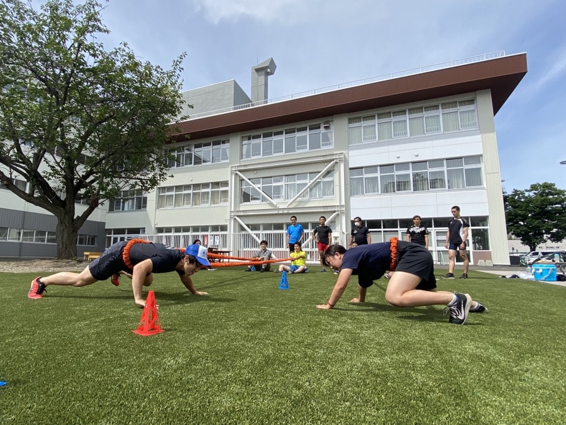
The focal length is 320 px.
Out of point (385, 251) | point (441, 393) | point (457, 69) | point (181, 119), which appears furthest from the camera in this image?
point (457, 69)

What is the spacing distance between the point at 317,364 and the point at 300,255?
8.46 m

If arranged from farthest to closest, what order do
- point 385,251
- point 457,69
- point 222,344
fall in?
point 457,69 > point 385,251 > point 222,344

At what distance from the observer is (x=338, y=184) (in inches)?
807

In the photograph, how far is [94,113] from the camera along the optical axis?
11507mm

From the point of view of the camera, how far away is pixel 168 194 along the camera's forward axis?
25.1 meters

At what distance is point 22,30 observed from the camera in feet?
33.2

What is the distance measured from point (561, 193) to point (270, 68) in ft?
108

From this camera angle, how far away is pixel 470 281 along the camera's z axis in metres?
7.93

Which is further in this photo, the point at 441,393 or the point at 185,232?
the point at 185,232

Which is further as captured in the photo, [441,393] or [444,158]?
[444,158]

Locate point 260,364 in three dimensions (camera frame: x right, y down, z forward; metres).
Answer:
(-0.16, 1.00, 2.11)

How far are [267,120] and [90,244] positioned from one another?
19514 millimetres

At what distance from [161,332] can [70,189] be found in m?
12.4

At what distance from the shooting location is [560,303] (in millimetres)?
5096

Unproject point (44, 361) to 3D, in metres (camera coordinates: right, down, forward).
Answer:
(-1.60, 1.00, 2.02)

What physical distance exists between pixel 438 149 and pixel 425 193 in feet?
8.59

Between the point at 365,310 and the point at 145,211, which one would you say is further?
the point at 145,211

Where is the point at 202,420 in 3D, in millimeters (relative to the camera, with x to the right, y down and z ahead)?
(-365, 938, 1422)

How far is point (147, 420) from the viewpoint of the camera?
4.56ft

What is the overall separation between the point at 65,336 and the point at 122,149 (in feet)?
37.2

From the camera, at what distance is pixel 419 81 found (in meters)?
18.7

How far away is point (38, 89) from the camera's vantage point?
10.6 metres
